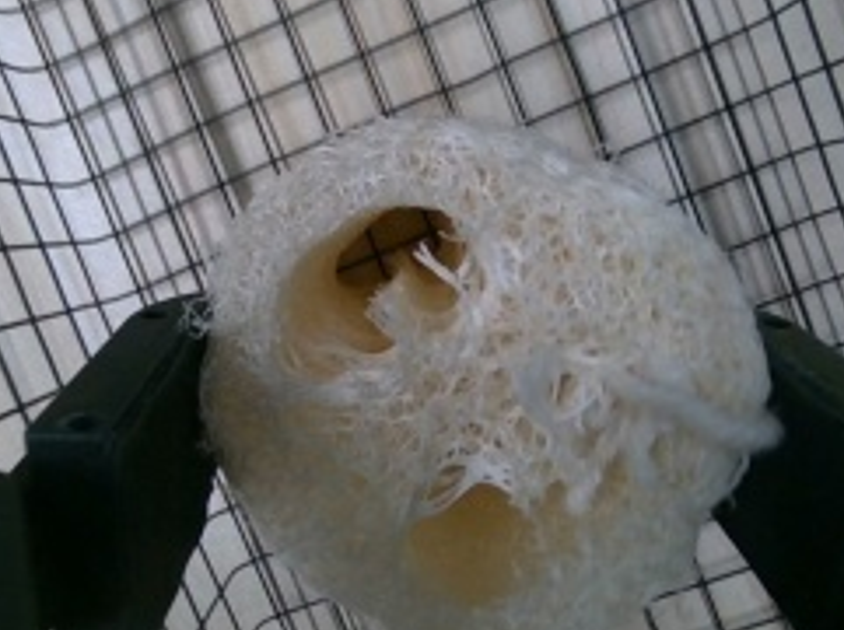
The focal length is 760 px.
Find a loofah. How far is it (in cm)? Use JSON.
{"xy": [488, 383], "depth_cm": 6.9}
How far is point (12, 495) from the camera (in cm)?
6.5
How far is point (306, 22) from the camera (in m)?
0.160
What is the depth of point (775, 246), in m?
0.155
